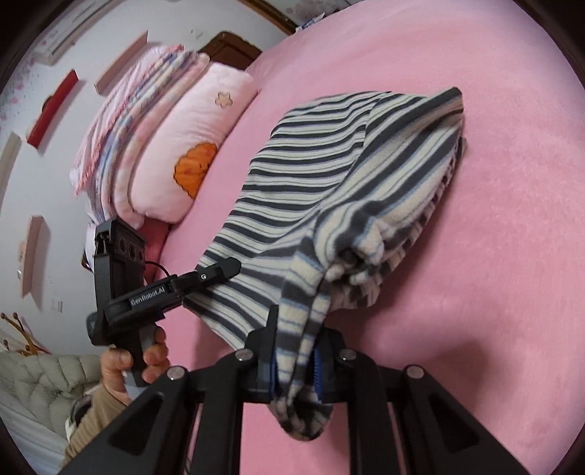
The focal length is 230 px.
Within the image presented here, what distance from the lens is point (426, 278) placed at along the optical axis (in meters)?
0.12

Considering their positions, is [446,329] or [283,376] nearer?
[283,376]

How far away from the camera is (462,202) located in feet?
0.39

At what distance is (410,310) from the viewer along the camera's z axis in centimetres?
12.5

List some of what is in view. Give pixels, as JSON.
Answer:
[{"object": "striped fleece garment", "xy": [329, 190]}, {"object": "pink bed", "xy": [494, 238]}]

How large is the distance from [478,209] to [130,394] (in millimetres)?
280

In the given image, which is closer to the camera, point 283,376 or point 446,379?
point 283,376

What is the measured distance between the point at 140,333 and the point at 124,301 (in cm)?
3.4

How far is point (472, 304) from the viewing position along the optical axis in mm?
96

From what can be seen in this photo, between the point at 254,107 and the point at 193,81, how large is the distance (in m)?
0.25

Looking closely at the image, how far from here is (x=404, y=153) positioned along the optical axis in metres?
0.11

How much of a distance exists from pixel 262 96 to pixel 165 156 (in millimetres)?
361

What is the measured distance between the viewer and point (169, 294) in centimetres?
13.8

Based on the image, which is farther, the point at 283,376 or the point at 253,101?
the point at 253,101

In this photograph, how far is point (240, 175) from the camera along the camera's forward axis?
1.412 feet

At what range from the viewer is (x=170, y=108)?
516 millimetres

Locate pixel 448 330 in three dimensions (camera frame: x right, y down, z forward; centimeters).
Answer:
(9.0, 4.6, 10.2)

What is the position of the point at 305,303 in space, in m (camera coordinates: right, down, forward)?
(0.004, 0.018, 0.079)
